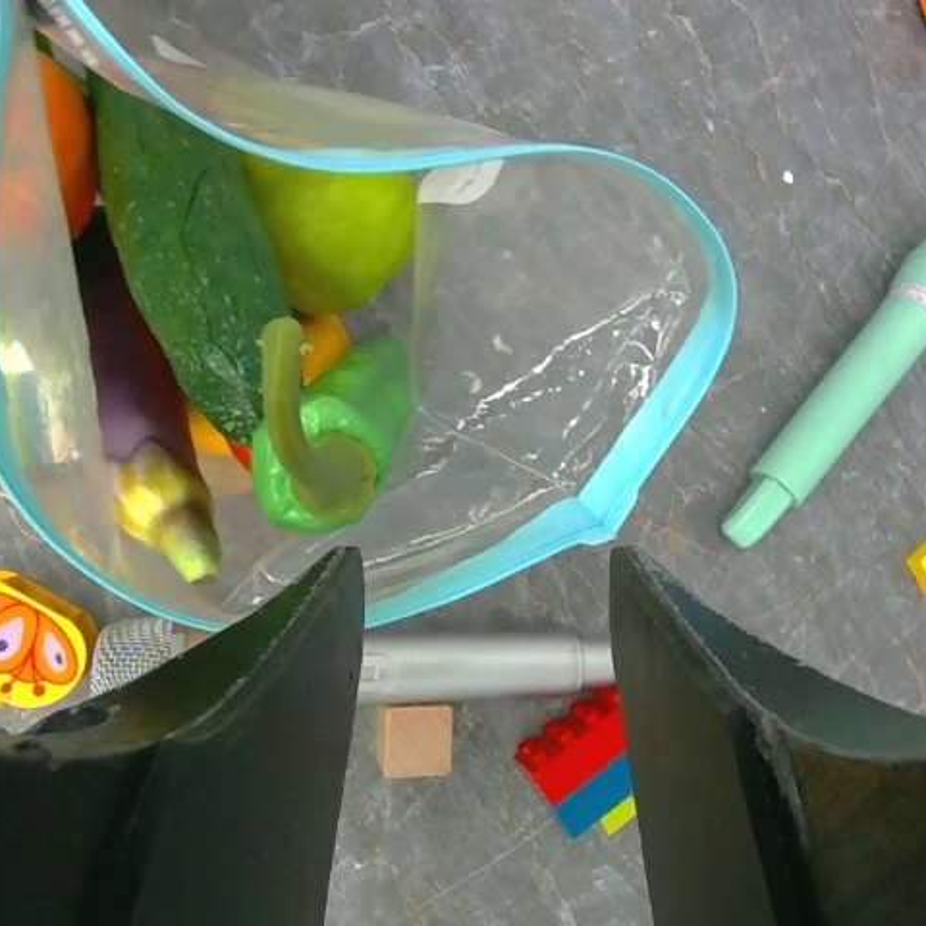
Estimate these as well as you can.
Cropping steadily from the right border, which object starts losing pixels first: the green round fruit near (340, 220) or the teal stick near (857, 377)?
the teal stick
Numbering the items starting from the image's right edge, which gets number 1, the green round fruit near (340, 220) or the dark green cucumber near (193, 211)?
the green round fruit
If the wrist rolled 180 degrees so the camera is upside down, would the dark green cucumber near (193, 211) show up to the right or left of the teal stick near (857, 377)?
right
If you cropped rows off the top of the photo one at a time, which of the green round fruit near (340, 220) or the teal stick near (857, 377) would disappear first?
the green round fruit
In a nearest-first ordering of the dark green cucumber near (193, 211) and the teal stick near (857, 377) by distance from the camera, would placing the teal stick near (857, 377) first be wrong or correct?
wrong
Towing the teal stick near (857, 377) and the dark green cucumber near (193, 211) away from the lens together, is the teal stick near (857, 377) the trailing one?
no
